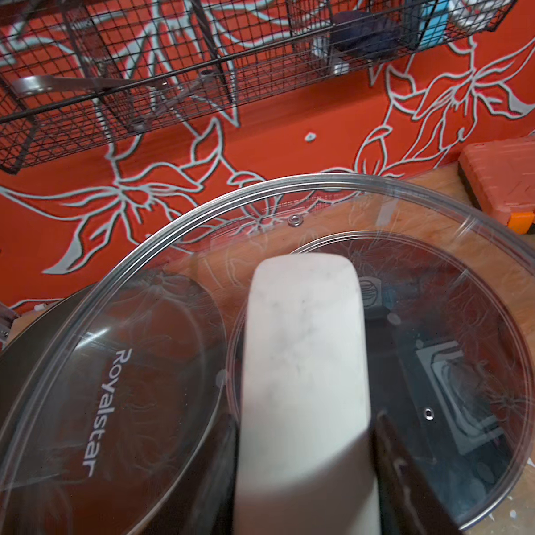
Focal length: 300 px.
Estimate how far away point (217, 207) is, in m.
0.22
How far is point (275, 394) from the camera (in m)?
0.09
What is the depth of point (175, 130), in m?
0.45
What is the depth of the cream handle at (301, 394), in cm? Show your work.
Real size ≈ 3.7 cm
Edges: (240, 394), (369, 394)
Size in the image = 369 − 240 = 129 px
Depth = focal length × real size ÷ size in the image = 300 × 3.7 ÷ 129 = 8.6 cm
